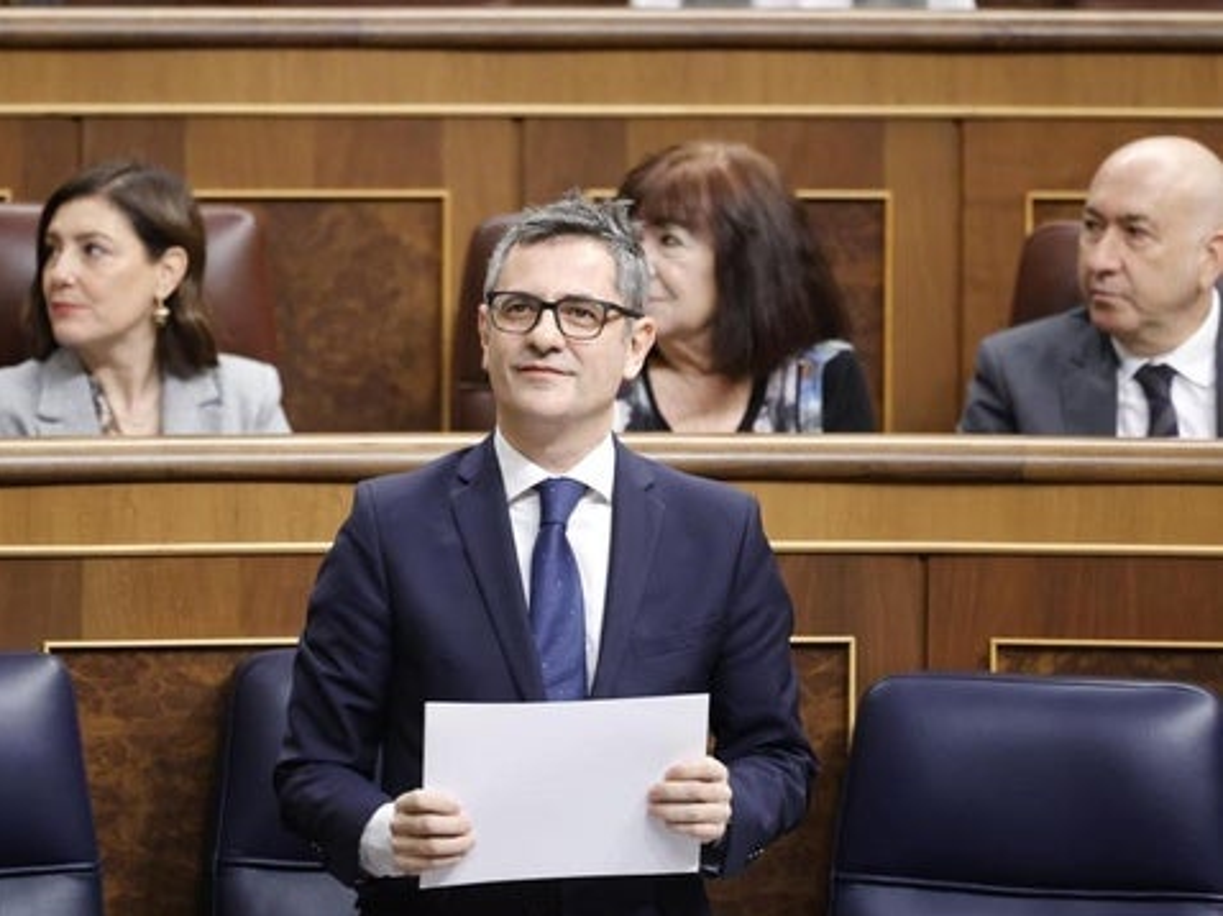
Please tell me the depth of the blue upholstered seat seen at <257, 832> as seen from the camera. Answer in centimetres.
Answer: 486
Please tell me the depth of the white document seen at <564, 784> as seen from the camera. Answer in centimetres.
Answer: 413
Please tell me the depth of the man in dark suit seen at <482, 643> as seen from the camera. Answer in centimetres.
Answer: 426
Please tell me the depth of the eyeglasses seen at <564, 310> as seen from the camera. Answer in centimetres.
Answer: 426
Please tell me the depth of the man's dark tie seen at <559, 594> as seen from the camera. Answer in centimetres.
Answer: 429
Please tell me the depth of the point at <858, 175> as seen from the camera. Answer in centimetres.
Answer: 652
